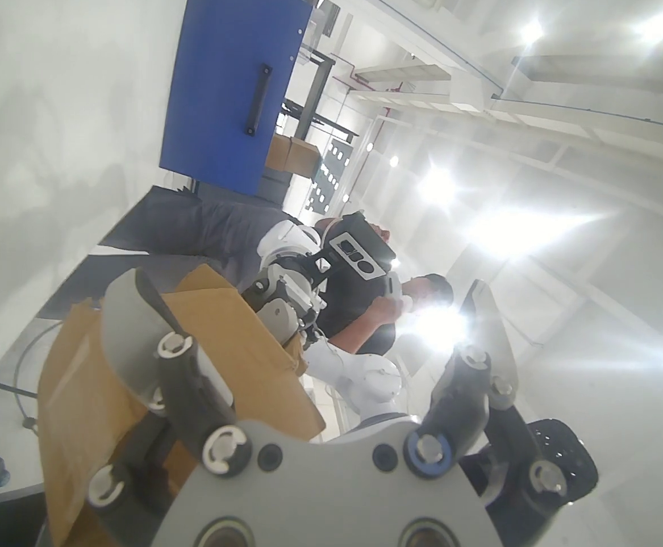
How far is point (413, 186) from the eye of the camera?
6.866 metres

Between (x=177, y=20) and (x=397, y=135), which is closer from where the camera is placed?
(x=177, y=20)

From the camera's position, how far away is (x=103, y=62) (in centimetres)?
22.6

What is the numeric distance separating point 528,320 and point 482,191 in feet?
9.057

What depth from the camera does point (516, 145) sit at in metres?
5.357

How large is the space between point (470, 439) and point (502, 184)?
6619 mm

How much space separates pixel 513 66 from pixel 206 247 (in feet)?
22.957

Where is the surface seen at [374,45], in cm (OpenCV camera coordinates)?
(101.1, -534.6, 610.5)

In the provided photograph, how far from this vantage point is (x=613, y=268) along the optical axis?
387.3 centimetres

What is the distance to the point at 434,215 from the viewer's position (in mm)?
6411

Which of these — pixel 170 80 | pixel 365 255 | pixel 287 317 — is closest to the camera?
pixel 287 317

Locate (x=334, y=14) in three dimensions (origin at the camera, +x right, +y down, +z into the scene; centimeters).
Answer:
(6.8, -551.9, 545.9)

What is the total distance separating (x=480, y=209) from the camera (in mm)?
5666

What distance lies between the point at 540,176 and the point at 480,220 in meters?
1.302

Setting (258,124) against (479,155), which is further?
(479,155)

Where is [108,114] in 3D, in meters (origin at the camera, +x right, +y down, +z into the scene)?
(-0.231, -0.165, 0.265)

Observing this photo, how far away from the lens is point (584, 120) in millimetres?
3980

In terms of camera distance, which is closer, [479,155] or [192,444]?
[192,444]

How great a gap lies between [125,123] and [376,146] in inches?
330.26

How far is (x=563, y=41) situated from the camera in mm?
3995

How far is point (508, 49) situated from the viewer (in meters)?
4.747

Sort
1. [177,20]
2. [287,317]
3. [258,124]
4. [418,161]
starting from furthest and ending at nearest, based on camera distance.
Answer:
[418,161] > [258,124] > [177,20] > [287,317]

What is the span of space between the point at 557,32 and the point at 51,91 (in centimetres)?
673.3
